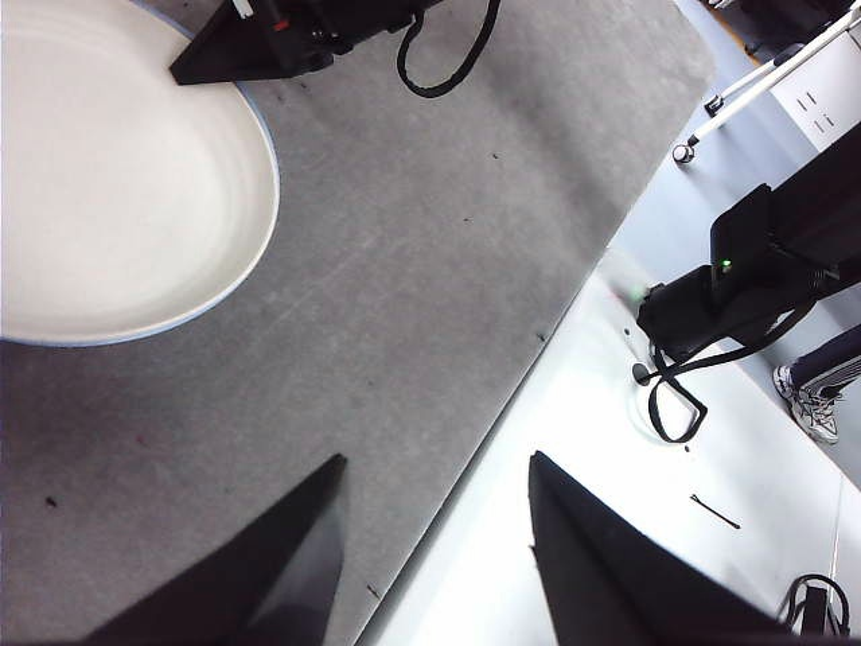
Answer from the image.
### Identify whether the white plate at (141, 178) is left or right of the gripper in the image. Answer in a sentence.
Compared with the jaws, the white plate at (141, 178) is off to the left.

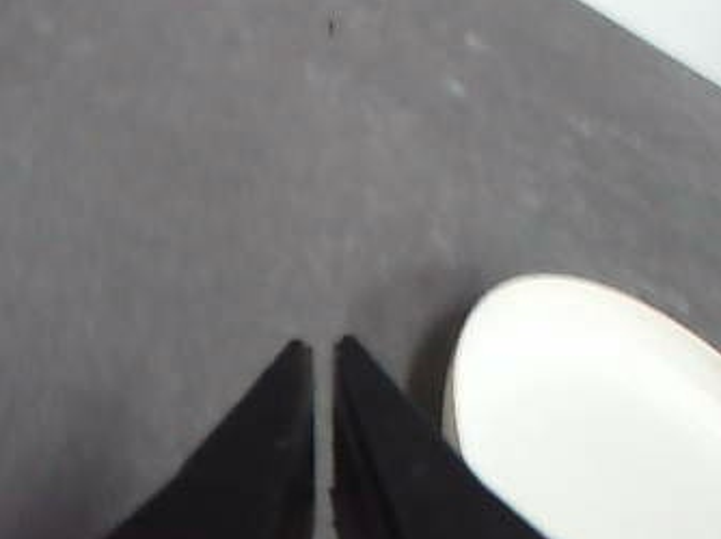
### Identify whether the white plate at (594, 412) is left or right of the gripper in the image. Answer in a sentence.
Compared with the jaws, the white plate at (594, 412) is off to the right.

